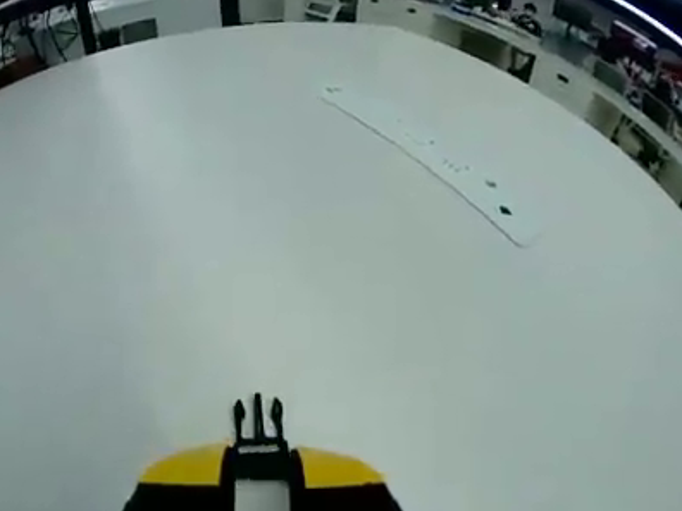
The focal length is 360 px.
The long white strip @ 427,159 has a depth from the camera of 11.3 in.
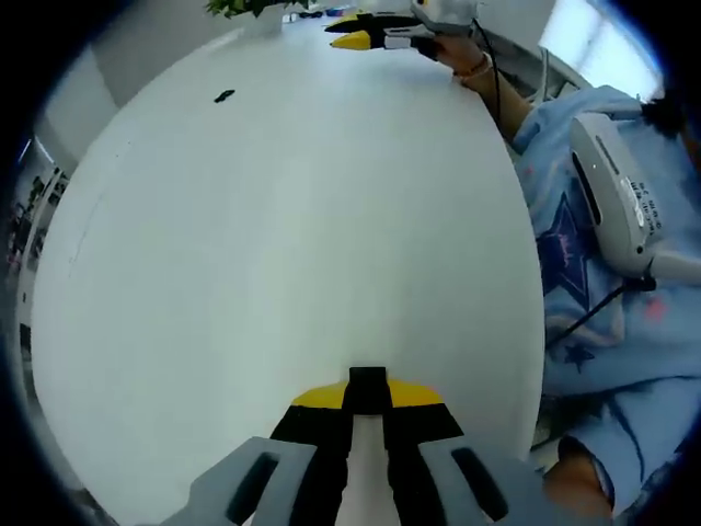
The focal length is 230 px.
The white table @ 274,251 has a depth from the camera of 5.8 in.
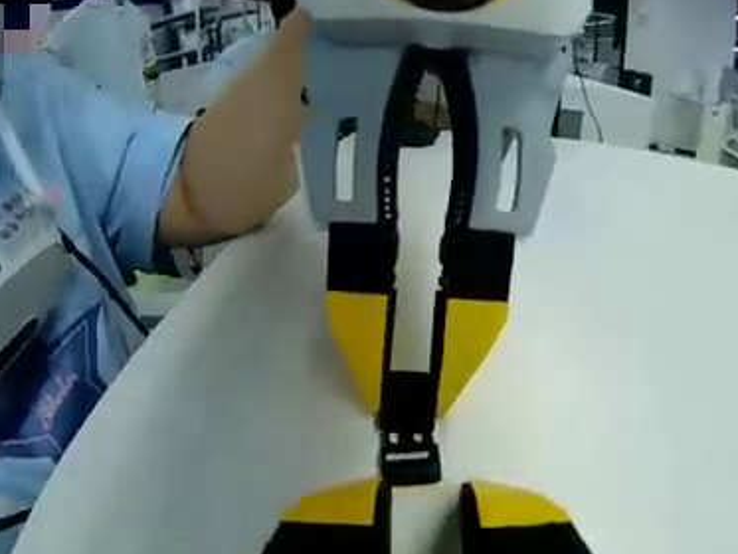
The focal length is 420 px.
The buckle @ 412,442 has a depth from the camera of 4.8 in.
